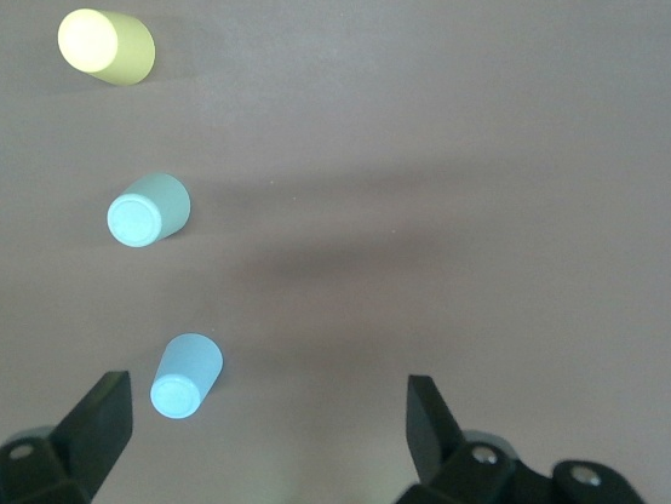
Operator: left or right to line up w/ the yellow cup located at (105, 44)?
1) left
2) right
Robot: 1) left
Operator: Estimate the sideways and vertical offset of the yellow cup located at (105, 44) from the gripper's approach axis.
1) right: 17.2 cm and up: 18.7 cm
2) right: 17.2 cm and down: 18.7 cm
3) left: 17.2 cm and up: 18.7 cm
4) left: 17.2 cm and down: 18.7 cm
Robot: 3) left: 17.2 cm and up: 18.7 cm
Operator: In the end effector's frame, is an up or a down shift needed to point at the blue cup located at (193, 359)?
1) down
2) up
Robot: 1) down
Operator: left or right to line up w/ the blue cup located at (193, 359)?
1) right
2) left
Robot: 2) left
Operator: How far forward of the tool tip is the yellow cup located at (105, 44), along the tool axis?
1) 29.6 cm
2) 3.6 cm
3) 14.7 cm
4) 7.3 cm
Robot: 1) 29.6 cm
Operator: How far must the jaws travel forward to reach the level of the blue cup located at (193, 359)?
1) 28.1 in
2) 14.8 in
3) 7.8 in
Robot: 2) 14.8 in
